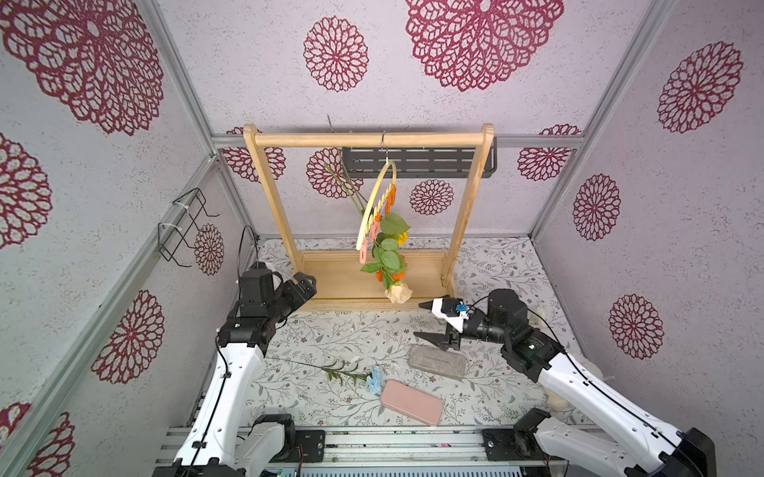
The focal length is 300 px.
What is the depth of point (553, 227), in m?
1.160
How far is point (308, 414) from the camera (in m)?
0.810
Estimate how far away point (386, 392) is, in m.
0.825
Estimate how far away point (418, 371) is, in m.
0.880
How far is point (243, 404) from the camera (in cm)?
47.1
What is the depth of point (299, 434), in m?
0.775
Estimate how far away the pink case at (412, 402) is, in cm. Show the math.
Endpoints: (380, 391), (443, 414)
True span ≈ 17.8 cm
Apparent span = √((443 - 380)² + (414 - 391)²) = 67 px
Depth = focal length · true span / apparent span = 300 · 17.8 / 67 = 79.7 cm
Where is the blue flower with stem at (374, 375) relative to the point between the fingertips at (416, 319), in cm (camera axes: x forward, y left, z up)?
14.2, 9.8, -18.3
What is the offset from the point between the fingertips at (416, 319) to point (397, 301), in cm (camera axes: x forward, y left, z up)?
14.1, 3.4, 2.4
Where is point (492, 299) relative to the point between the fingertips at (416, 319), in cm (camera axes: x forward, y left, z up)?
-11.8, -13.1, 6.0
